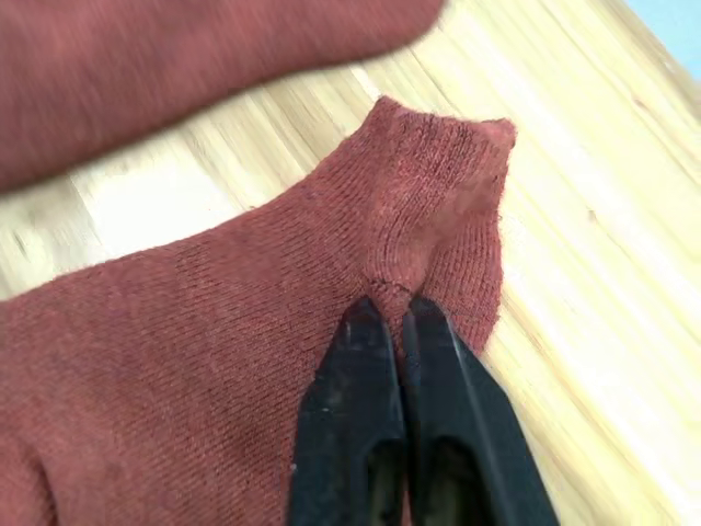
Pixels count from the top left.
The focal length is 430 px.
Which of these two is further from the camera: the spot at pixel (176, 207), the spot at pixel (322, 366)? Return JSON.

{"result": "spot at pixel (176, 207)"}

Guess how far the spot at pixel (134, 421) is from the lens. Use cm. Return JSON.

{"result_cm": 8.5}

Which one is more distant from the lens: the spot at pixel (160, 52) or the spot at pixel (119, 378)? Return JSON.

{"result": "spot at pixel (160, 52)"}

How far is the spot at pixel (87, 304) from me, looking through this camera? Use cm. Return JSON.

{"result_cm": 9.7}

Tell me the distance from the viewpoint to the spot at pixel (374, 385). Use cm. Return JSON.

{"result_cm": 6.5}

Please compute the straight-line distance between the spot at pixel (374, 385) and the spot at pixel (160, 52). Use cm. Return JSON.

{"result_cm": 10.4}

